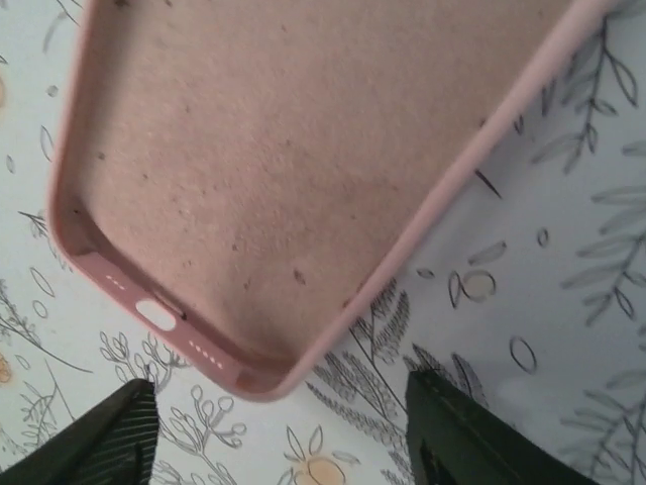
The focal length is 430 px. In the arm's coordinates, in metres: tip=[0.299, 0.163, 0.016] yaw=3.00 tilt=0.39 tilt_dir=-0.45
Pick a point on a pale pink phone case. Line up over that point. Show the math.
Pale pink phone case: pixel (283, 128)
Going straight down, the gripper lands at: (298, 380)
Error right in the picture ≈ -0.003 m
Error up in the picture ≈ 0.057 m
Picture right, in the arm's axes = (cos(yaw), sin(yaw)) = (cos(3.00), sin(3.00)) = (-0.990, 0.141)
Picture up, in the arm's axes = (-sin(yaw), cos(yaw)) = (-0.141, -0.990)
Move = error right × picture right + error up × picture up = -0.003 × (-0.990, 0.141) + 0.057 × (-0.141, -0.990) = (-0.005, -0.057) m
Goal = tip + move = (0.299, 0.163) + (-0.005, -0.057) = (0.294, 0.106) m
Distance to move = √((-0.005)² + (-0.057)²) = 0.057 m
Lined up to begin with (within 0.02 m)? 0.057 ≥ 0.02, so no
